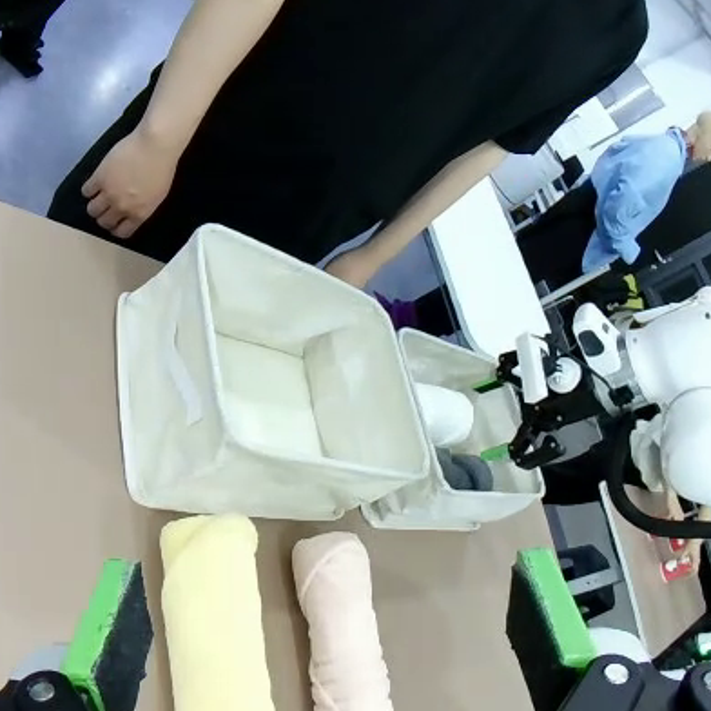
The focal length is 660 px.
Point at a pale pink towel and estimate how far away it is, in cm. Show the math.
Pixel: (331, 563)
Edges: (310, 648), (378, 638)
Size in the image = √((378 − 310)² + (648 − 638)²) = 69 px
True size ≈ 6.5 cm
Distance = focal length × true size ÷ size in the image = 660 × 6.5 ÷ 69 = 62.2 cm
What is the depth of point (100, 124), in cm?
197.9
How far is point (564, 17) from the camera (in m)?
0.570
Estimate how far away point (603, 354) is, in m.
0.662
